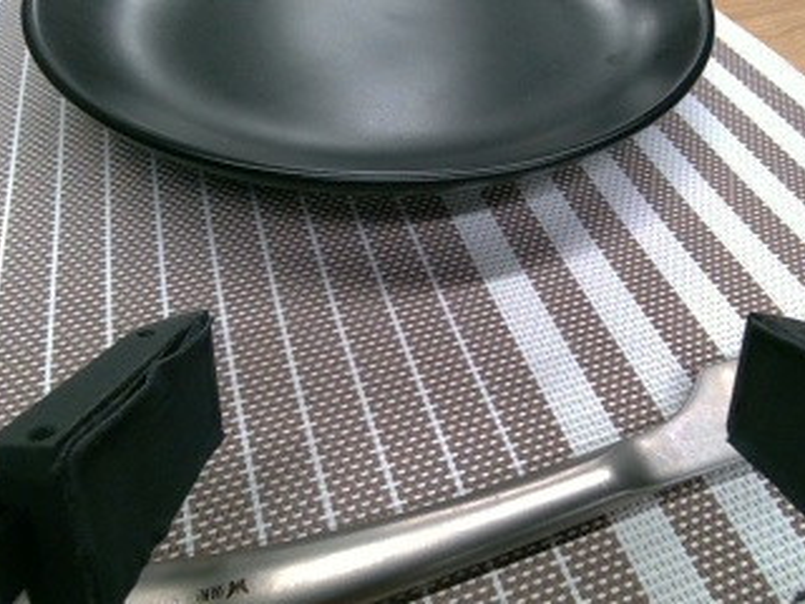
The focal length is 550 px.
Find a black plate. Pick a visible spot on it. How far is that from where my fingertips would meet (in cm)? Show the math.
Where the fingertips would meet: at (470, 337), depth ≈ 11.4 cm
Black plate: at (300, 94), depth ≈ 16.8 cm
Ahead = object depth - fingertip depth = 16.8 - 11.4 = 5.4 cm
Right of the fingertips ≈ -4.8 cm
Down from the fingertips ≈ -7.1 cm
Straight-line distance = √(ahead² + right² + down²) = √(5.4² + (-4.8)² + (-7.1)²) = 10.1 cm
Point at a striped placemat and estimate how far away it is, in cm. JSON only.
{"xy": [466, 333], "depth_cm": 12.9}
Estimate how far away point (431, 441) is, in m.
0.11
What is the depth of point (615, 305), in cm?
13.5
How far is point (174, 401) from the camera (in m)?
0.07
